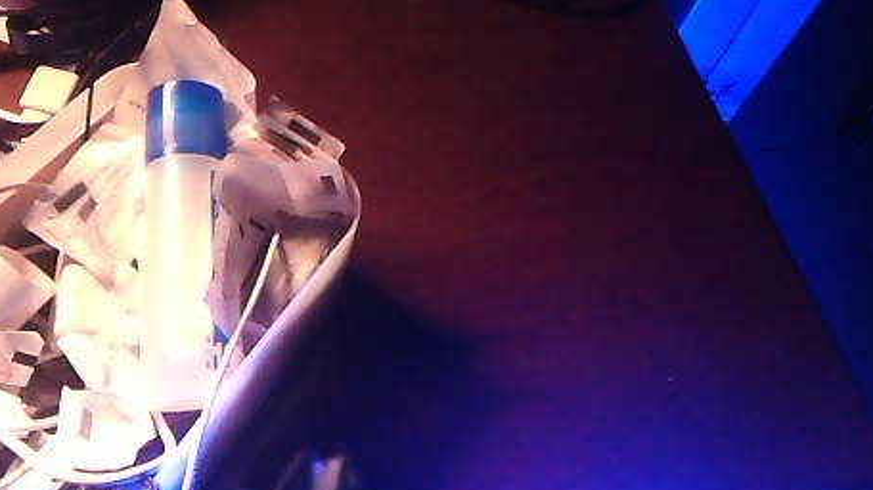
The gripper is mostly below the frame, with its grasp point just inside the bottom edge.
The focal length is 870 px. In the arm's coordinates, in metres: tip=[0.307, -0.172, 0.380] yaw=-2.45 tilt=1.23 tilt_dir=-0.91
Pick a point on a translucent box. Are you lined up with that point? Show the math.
Translucent box: pixel (284, 312)
Going straight down, the gripper lands: below the image
Offset right in the image: about -0.019 m
Offset up in the image: about 0.152 m
Image right, in the arm's axes = (cos(yaw), sin(yaw)) = (cos(-2.45), sin(-2.45)) = (-0.770, -0.638)
Image up, in the arm's axes = (-sin(yaw), cos(yaw)) = (0.638, -0.770)
Move = offset right * image right + offset up * image up = -0.019 * (-0.770, -0.638) + 0.152 * (0.638, -0.770) = (0.112, -0.105) m
Target = tip + move = (0.307, -0.172) + (0.112, -0.105) = (0.419, -0.277) m
Length of the move = sqrt(0.112^2 + (-0.105)^2) = 0.154 m
Lined up (within 0.02 m)? 0.154 >= 0.02, so no
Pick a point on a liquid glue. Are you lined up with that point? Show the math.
Liquid glue: pixel (179, 236)
Going straight down, the gripper lands: below the image
Offset right in the image: about -0.070 m
Offset up in the image: about 0.187 m
Image right, in the arm's axes = (cos(yaw), sin(yaw)) = (cos(-2.45), sin(-2.45)) = (-0.770, -0.638)
Image up, in the arm's axes = (-sin(yaw), cos(yaw)) = (0.638, -0.770)
Move = offset right * image right + offset up * image up = -0.070 * (-0.770, -0.638) + 0.187 * (0.638, -0.770) = (0.173, -0.099) m
Target = tip + move = (0.307, -0.172) + (0.173, -0.099) = (0.480, -0.271) m
Length of the move = sqrt(0.173^2 + (-0.099)^2) = 0.199 m
Lined up (within 0.02 m)? 0.199 >= 0.02, so no
